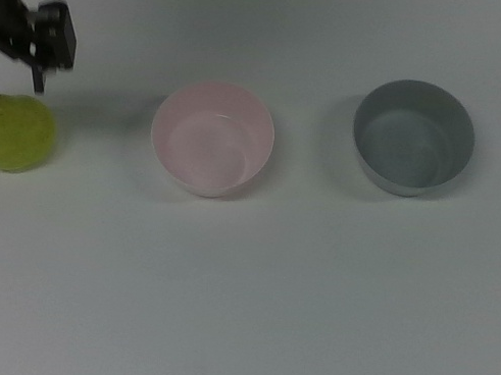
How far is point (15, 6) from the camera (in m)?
0.66
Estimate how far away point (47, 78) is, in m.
0.75
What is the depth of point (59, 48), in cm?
70.2
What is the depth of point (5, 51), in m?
0.70
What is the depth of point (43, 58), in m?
0.73
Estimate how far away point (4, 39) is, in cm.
69.4
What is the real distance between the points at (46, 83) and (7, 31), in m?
0.08
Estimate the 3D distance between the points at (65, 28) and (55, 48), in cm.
1.8
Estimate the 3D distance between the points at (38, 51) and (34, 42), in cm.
0.8
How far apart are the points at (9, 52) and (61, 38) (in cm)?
4.5
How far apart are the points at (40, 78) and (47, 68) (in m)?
0.01
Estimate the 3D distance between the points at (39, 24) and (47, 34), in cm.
1.0
